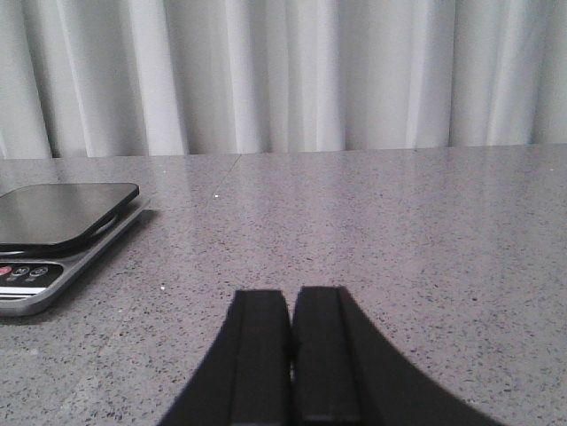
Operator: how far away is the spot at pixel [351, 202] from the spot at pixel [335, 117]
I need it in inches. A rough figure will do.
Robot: Approximately 10 in.
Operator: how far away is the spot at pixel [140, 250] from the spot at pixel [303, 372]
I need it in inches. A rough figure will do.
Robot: Approximately 14 in.
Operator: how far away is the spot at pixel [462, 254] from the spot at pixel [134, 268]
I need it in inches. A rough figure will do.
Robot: Approximately 11 in.
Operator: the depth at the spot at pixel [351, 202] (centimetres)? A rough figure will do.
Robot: Its depth is about 49 cm.
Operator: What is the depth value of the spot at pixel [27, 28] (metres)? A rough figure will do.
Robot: The camera is 0.70 m from the spot at pixel [27, 28].
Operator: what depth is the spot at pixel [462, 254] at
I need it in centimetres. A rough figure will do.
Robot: Around 36 cm.
